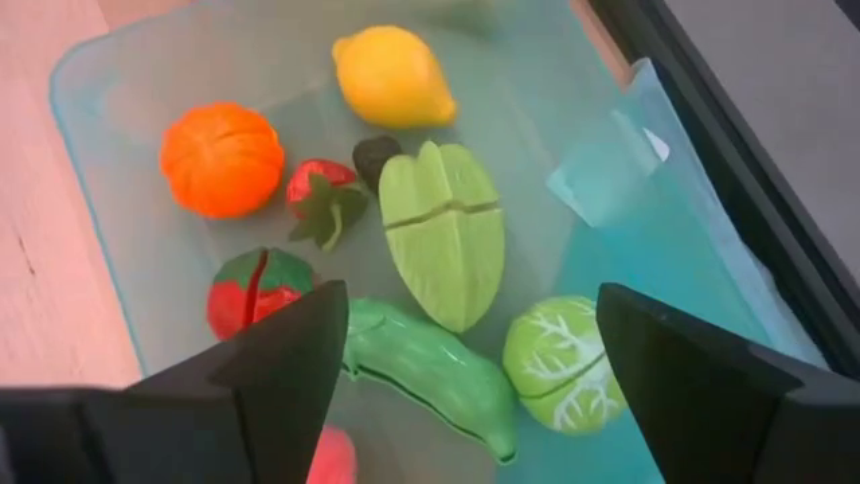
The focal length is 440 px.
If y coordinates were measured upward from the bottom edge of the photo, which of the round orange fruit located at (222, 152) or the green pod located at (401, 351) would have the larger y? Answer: The round orange fruit.
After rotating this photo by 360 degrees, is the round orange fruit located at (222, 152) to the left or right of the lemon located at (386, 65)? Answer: Left.
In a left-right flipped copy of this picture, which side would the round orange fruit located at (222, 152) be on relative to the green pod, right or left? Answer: Right.
